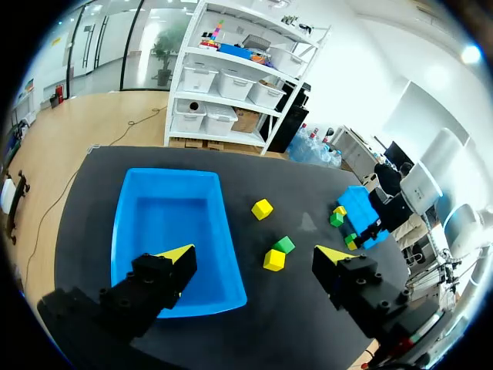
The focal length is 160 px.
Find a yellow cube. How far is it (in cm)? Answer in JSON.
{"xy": [262, 209], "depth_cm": 33.9}
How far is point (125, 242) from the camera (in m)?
0.181
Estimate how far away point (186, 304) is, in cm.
18.6
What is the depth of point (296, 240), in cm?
35.5
